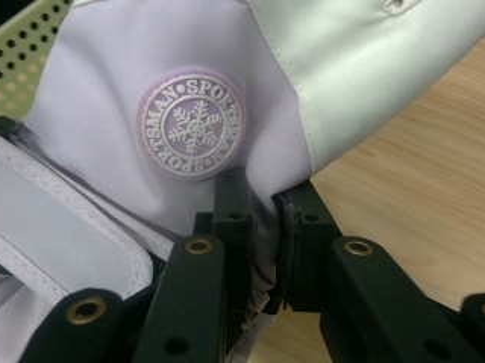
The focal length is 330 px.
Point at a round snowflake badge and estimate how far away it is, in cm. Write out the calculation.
Pixel: (191, 126)
Edge pixels: (140, 125), (243, 125)
Size in pixels = 243 - 140 = 103 px
Real size ≈ 2.8 cm
Distance from the camera = focal length · real size / size in pixels = 330 · 2.8 / 103 = 9.0 cm
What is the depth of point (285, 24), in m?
0.08
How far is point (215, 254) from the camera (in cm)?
6.8
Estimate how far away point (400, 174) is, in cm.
26.6
